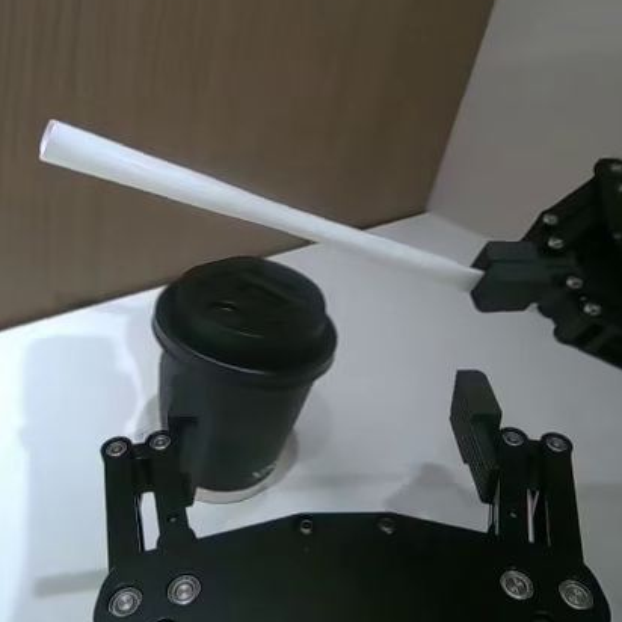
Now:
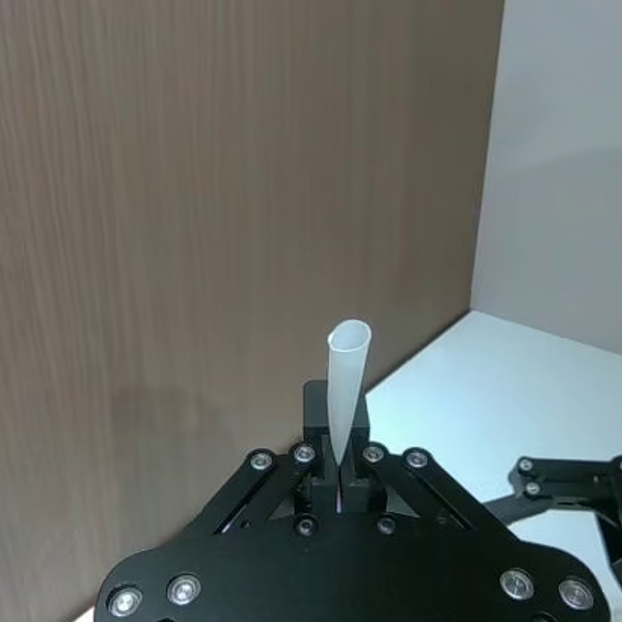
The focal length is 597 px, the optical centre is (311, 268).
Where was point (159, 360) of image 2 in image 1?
[120, 78]
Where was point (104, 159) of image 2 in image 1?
out of view
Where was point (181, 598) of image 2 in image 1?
on the gripper
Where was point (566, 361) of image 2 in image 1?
hidden
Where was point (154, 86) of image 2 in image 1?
out of view
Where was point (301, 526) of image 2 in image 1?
on the gripper
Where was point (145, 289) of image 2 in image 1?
out of view
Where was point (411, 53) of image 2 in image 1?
out of view
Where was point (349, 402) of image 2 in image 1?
moved
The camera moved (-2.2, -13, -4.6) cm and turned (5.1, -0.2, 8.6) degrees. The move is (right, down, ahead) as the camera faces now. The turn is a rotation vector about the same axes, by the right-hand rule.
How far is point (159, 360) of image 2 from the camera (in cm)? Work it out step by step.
In image 1: (120, 78)
Lens distortion: small
Corrected for the turn = (120, 78) rotated by (-5.1, 0.2, -8.6) degrees = (105, 165)
Parallax in y = 165 - 360 = -195 px
Pixels from centre = 165 - 268 = -103 px
Depth = (focal length · move down - pixels from centre · move ahead) / parallax = (597 · (-13) - (-103) · (-4.6)) / (-195) = (-7761 - 473.8) / (-195) = -8234.8 / (-195) = 42.2 cm
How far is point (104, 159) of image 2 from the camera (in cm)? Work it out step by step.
In image 1: out of view, so can't triangulate
Depth ≈ 34.1 cm
